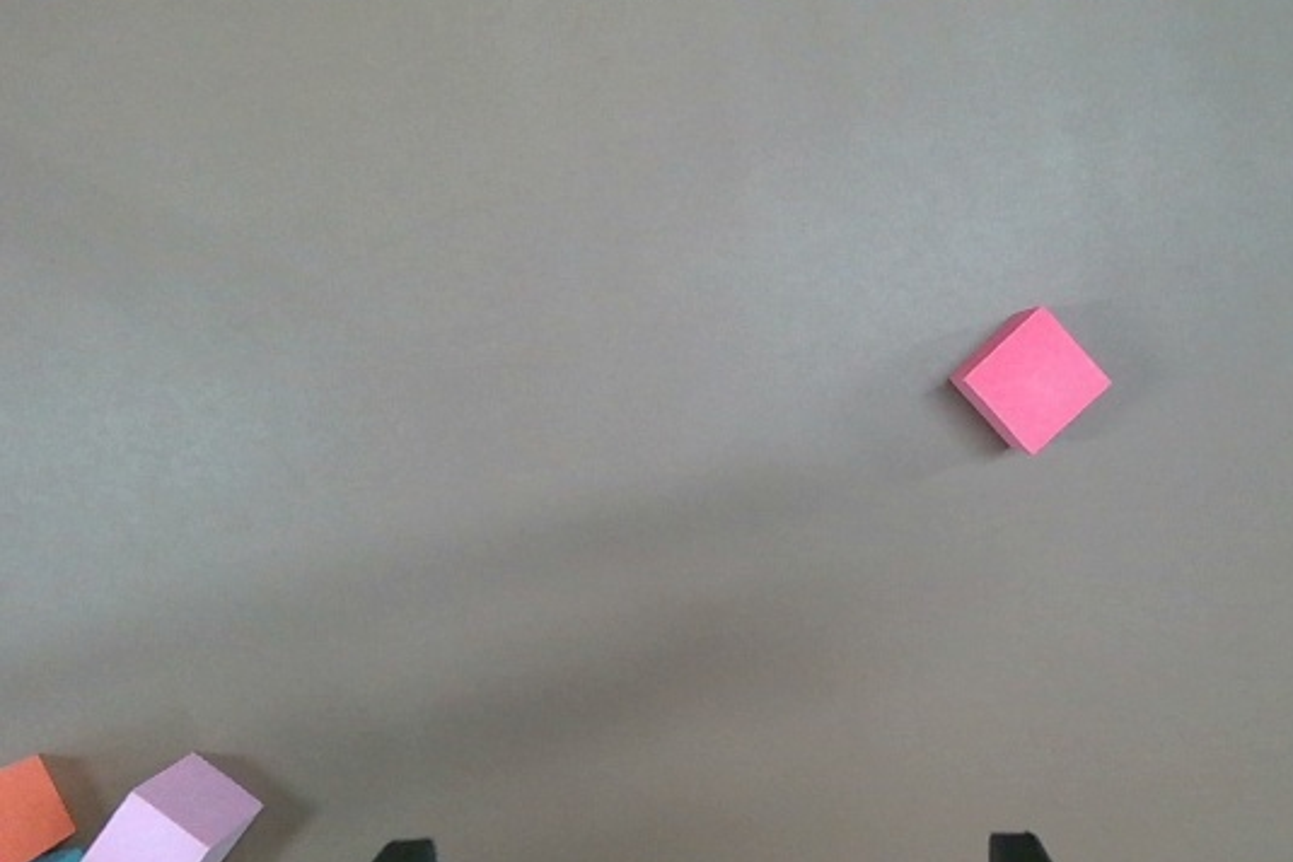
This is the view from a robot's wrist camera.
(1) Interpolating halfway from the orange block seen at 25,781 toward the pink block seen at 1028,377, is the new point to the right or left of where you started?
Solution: right
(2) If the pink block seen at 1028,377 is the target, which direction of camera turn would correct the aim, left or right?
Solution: right
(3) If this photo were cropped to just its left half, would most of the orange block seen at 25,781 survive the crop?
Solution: yes
